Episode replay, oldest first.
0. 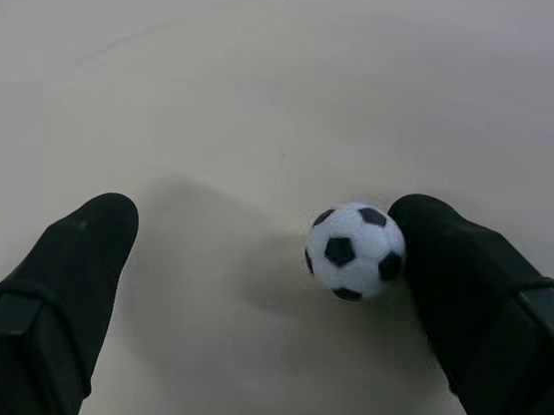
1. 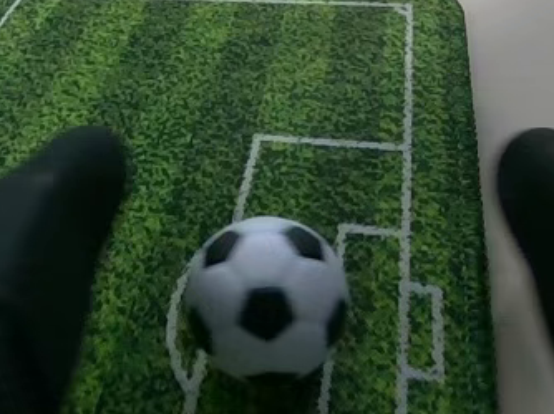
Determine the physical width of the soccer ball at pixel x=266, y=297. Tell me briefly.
The physical width of the soccer ball at pixel x=266, y=297 comes out to 2.5cm.
